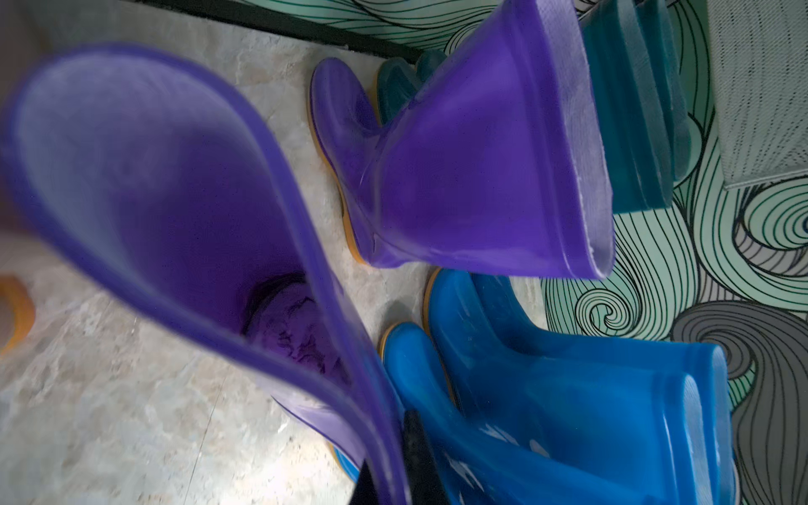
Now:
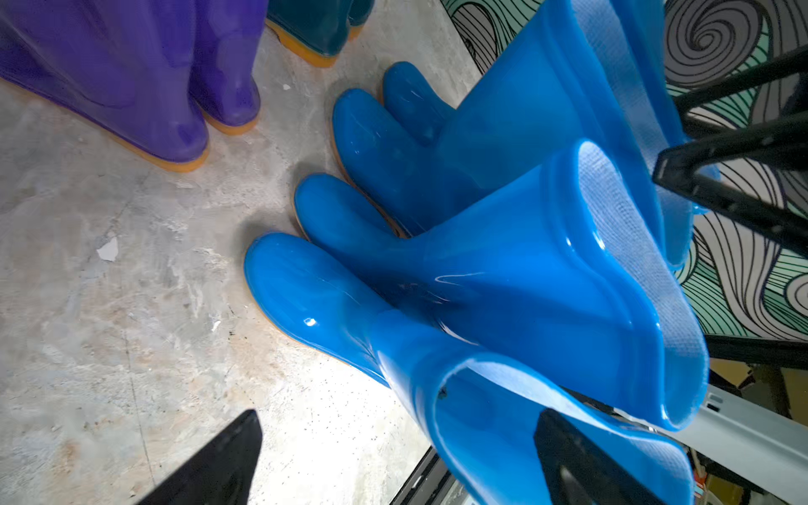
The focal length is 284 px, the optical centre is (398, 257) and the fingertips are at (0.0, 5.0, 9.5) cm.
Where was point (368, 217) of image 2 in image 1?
[438, 377]
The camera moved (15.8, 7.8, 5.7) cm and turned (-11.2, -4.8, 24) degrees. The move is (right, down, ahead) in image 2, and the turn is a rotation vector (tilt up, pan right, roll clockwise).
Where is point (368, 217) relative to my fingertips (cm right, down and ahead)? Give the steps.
Match in image 1: (438, 377)
Lens distortion: small
With the camera's turn undone = (438, 377) rotated by (11.2, 4.8, -24) degrees = (492, 289)
Parallax in x = 492 − 368 = 124 px
Pixels from centre = 492 − 398 = 94 px
Depth = (focal length × move right − pixels from centre × move ahead) / parallax = (284 × 15.8 − 94 × 5.7) / 124 = (4487.2 − 535.8) / 124 = 3951.4 / 124 = 31.9 cm
Right of the camera ≈ -3.4 cm
Down from the camera ≈ -4.2 cm
From the fingertips = (right, down, depth) − fingertips = (-3.4, -4.2, 31.9) − (0.0, 5.0, 9.5) = (-3.4, -9.2, 22.4) cm
Would closing now pinch that exact spot? no
